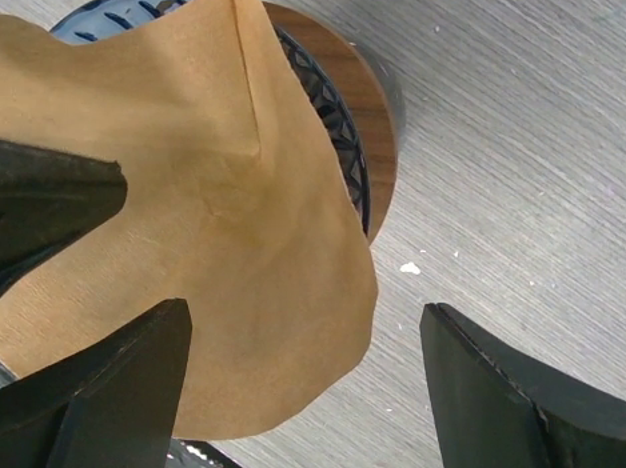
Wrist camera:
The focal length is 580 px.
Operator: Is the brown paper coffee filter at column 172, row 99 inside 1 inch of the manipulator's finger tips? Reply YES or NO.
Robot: NO
